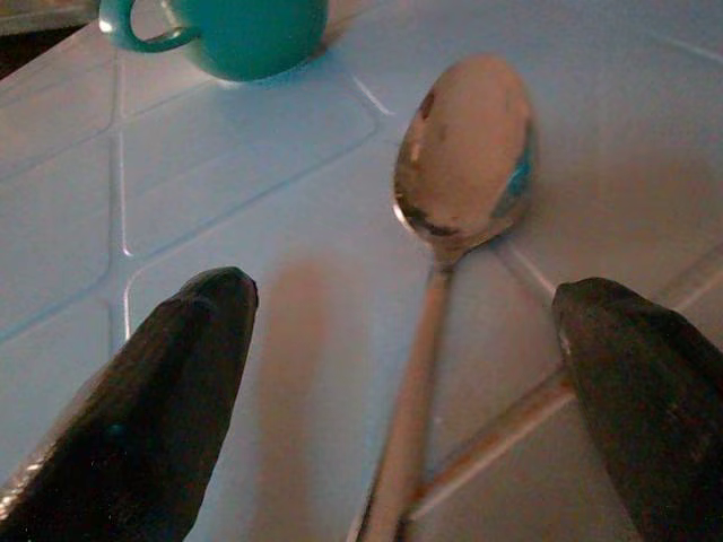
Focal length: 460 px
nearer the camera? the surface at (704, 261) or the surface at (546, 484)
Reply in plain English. Of the surface at (704, 261) and the surface at (546, 484), the one in front from the camera's view is the surface at (546, 484).
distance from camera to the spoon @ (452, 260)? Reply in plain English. The estimated depth of the spoon @ (452, 260) from the camera is 11.7 cm.
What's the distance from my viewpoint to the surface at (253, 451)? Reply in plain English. The depth of the surface at (253, 451) is 9.7 cm.
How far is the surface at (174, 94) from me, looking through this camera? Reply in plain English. In this image, the depth of the surface at (174, 94) is roughly 23.8 cm.
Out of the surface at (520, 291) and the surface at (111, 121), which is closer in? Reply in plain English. Comparing how far the surface at (520, 291) and the surface at (111, 121) are from the camera, the nearer is the surface at (520, 291).
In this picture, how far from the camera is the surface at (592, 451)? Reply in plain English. The depth of the surface at (592, 451) is 8.6 cm.
